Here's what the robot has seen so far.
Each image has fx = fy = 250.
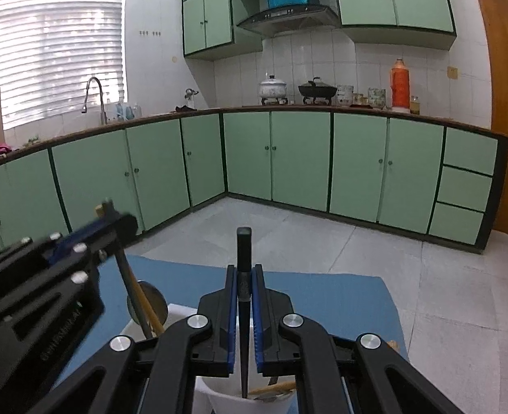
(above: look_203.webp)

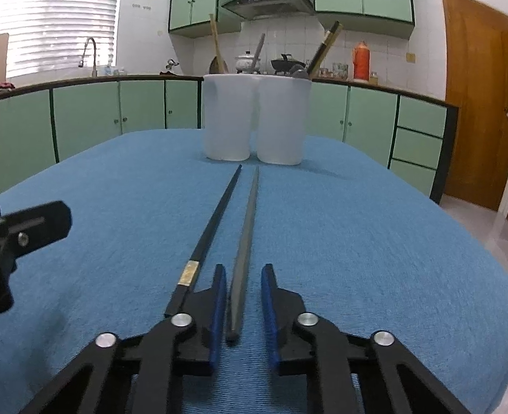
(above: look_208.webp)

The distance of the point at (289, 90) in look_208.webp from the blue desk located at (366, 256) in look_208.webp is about 0.241 m.
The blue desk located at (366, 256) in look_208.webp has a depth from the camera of 0.154 m.
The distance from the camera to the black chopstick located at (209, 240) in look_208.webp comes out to 0.155 m.
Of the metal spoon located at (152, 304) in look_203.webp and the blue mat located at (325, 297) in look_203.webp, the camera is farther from the blue mat.
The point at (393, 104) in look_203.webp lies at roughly 1.283 m from the camera.
